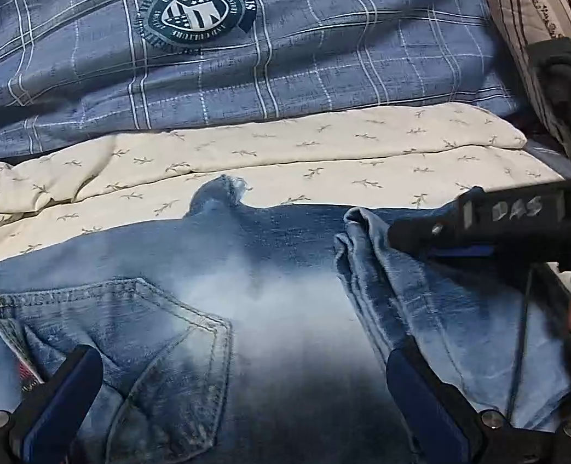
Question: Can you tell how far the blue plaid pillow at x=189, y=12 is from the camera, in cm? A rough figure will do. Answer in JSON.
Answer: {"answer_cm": 35}

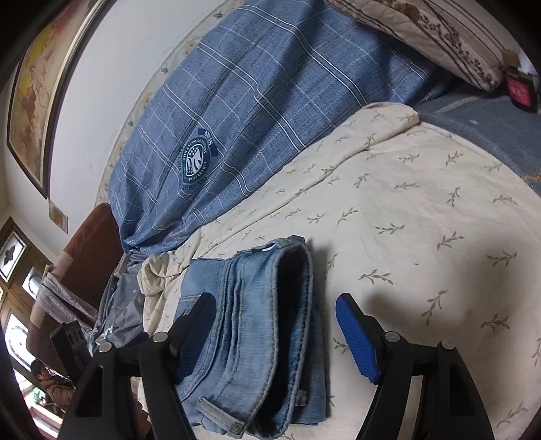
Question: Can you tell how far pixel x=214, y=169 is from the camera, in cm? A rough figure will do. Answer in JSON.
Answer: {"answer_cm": 47}

